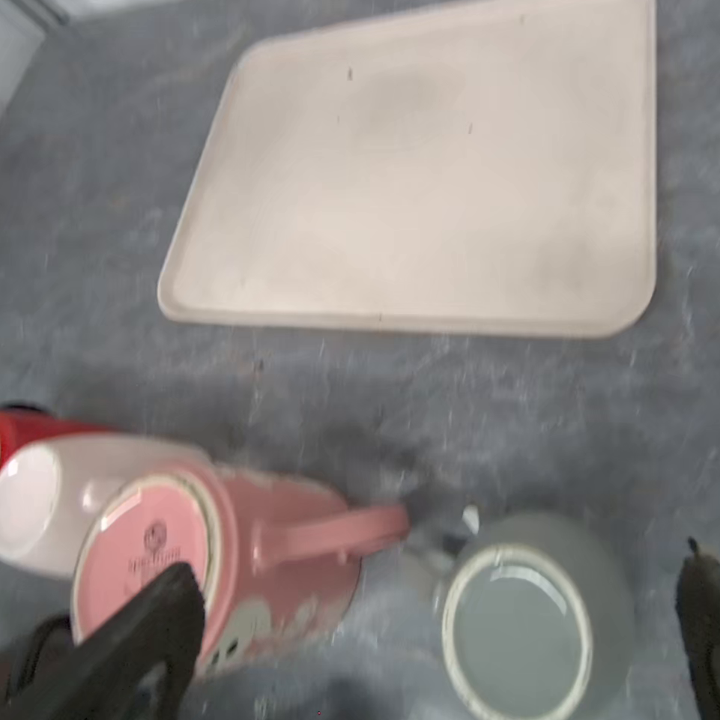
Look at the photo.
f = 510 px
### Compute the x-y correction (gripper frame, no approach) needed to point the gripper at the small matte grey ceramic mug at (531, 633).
3.3 cm right, 8.1 cm down

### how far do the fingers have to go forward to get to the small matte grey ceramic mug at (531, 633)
4.3 cm

